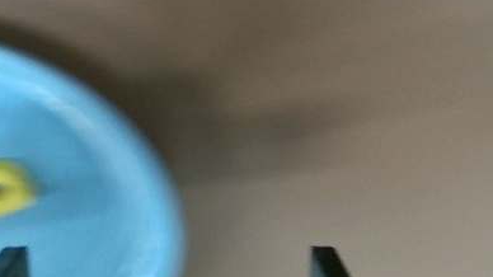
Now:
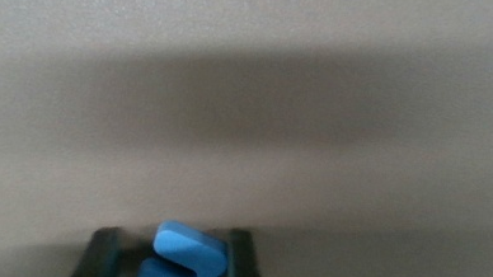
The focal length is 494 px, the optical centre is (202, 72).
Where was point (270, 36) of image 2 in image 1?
out of view
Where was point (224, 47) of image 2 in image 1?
out of view
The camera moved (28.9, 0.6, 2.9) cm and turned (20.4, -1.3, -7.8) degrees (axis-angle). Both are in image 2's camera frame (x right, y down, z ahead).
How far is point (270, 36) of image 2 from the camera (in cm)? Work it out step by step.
Match in image 1: out of view, so can't triangulate
Depth by eye ≈ 15.1 cm
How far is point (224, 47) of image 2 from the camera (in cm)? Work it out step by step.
Match in image 1: out of view, so can't triangulate
Depth by eye ≈ 15.1 cm
